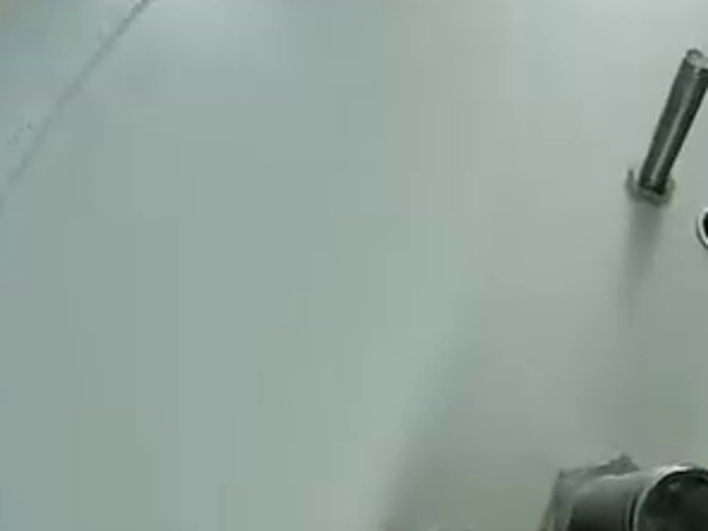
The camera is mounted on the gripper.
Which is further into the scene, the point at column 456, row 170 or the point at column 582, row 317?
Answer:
the point at column 456, row 170
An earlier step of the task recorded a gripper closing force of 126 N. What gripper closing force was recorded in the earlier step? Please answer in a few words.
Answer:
It was 126 N.
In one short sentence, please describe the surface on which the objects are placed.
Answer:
The objects are on a smooth, pale surface.
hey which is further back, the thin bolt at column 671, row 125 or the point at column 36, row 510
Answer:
the point at column 36, row 510
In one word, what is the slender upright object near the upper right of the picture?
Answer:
Bolt
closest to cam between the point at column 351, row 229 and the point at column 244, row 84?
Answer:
the point at column 351, row 229
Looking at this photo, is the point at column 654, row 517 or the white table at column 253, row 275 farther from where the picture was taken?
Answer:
the white table
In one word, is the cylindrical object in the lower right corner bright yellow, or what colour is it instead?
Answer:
Grey
